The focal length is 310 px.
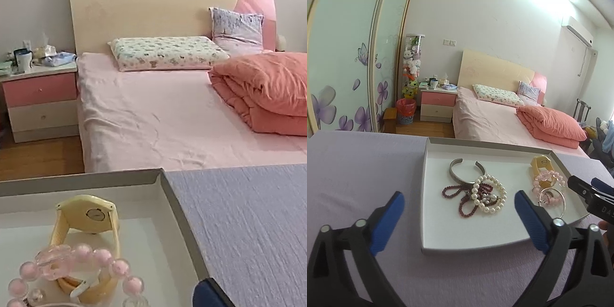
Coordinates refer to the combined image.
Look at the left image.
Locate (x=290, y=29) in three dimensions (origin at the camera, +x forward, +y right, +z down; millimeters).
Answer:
(2290, 1195, -1031)

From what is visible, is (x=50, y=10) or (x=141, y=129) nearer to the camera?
(x=141, y=129)

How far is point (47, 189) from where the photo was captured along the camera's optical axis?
0.846 ft

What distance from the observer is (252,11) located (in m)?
2.070

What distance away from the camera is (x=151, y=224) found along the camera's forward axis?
0.259 m

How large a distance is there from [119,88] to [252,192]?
1213mm

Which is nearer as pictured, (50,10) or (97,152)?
(97,152)

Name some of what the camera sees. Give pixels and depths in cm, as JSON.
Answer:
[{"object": "pink beads", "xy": [77, 296], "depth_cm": 16.9}]

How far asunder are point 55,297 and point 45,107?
175.2 centimetres

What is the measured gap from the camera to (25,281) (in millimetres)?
174

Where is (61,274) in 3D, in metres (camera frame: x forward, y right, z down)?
(0.178, -0.056, 0.076)

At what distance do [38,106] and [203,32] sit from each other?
1234 millimetres

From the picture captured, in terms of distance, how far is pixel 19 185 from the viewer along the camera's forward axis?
0.251 m

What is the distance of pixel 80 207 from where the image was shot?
0.727ft

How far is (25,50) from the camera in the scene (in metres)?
1.786

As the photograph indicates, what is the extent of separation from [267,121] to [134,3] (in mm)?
1258

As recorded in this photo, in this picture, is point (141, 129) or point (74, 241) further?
point (141, 129)

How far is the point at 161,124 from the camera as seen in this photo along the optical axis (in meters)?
1.133
